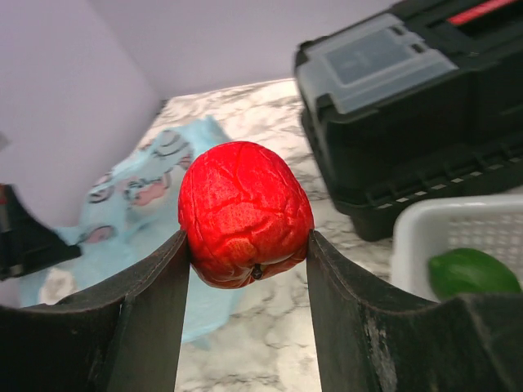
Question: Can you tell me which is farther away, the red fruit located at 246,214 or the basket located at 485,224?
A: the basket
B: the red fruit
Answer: A

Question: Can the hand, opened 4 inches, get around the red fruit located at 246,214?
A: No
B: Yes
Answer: B

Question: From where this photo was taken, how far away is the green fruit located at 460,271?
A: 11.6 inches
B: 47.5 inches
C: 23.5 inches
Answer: A

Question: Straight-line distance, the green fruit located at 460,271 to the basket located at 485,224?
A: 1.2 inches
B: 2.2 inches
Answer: B

